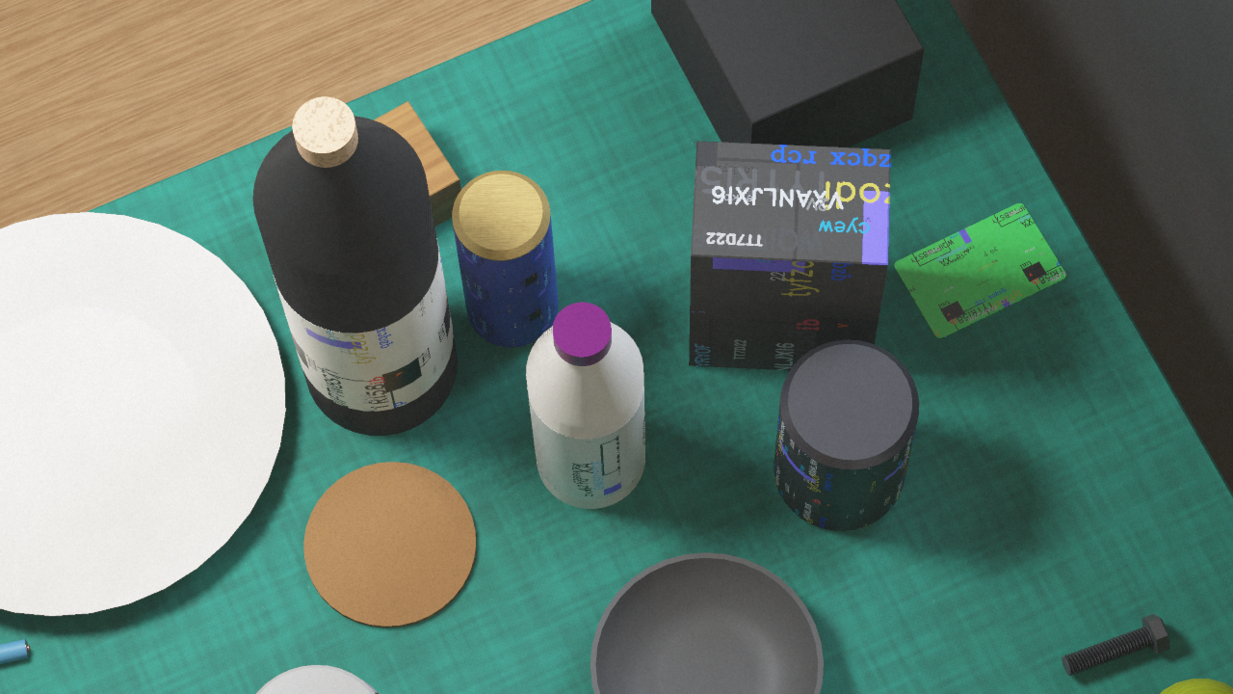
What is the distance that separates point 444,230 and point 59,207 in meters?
1.099

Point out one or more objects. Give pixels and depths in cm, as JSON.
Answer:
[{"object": "box", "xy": [785, 251], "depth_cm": 157.9}]

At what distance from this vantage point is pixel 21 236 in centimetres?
174.0

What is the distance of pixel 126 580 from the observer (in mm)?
1664

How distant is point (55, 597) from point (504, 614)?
0.812ft

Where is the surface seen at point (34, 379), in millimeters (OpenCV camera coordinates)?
(-333, 18, 1724)

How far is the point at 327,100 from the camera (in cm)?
144.5

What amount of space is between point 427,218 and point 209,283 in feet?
0.828

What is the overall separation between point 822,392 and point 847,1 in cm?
24.7

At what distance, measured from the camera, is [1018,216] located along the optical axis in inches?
69.13

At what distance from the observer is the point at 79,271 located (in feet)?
5.714

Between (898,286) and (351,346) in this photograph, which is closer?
(351,346)

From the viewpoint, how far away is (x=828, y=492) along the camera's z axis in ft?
5.332

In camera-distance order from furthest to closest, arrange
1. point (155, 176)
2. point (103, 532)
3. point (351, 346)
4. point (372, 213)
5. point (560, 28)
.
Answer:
point (155, 176) > point (560, 28) > point (103, 532) > point (351, 346) > point (372, 213)

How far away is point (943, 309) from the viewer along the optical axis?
1735 mm

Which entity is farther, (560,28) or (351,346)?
(560,28)

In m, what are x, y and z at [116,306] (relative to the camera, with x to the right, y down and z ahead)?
(-0.289, -0.023, 1.740)

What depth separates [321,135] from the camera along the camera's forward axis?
1.438 m
